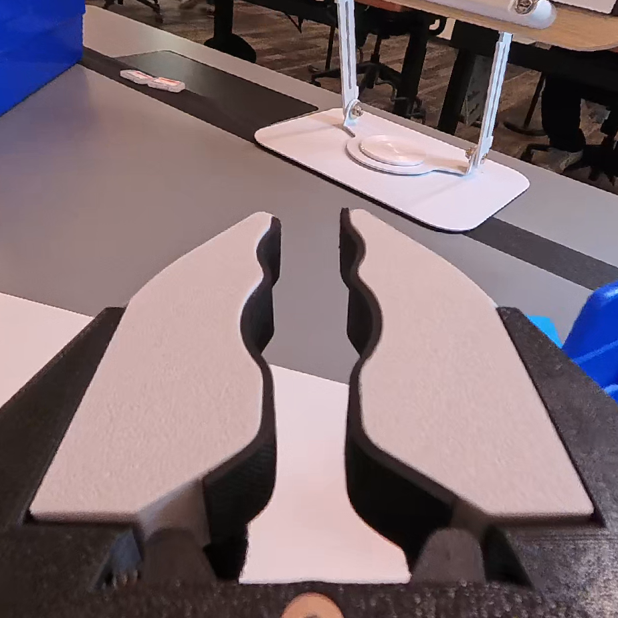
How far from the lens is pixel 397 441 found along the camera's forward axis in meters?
0.074

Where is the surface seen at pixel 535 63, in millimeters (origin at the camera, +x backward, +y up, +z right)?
(-1531, 742, 673)

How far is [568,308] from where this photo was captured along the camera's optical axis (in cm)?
34.6

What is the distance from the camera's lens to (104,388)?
81 millimetres

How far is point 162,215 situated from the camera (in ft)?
1.202

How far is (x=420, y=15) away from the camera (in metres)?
1.850

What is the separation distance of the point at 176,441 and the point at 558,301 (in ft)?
1.084

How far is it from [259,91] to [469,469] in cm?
60.1

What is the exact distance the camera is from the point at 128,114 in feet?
1.642

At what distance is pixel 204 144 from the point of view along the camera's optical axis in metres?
0.471

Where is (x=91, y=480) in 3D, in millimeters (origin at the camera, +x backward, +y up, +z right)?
(-69, -21, -27)

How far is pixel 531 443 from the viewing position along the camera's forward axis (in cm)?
7.3

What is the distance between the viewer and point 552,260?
39.1cm

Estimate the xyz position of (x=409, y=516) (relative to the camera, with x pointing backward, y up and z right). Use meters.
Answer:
(-0.073, -0.026, 0.013)
